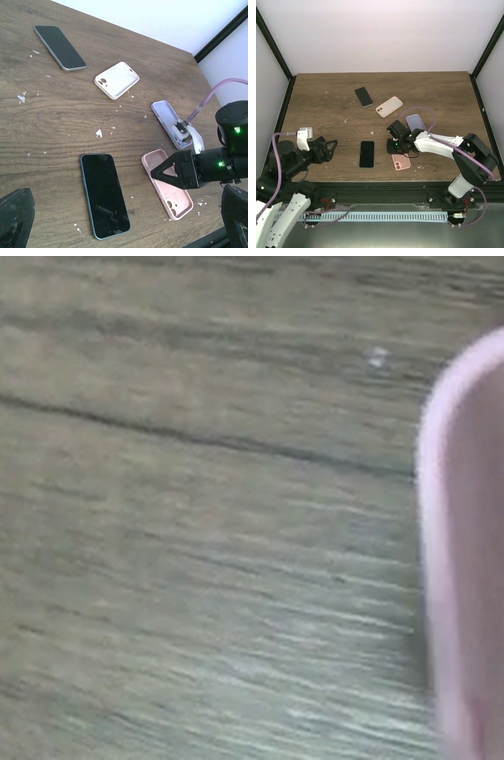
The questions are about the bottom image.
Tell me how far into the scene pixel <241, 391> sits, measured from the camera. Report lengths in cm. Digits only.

11.8

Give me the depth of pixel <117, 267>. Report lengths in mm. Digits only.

122

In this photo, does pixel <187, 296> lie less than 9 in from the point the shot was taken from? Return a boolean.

true

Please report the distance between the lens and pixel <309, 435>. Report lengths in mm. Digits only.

116

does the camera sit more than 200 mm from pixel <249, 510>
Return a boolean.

false

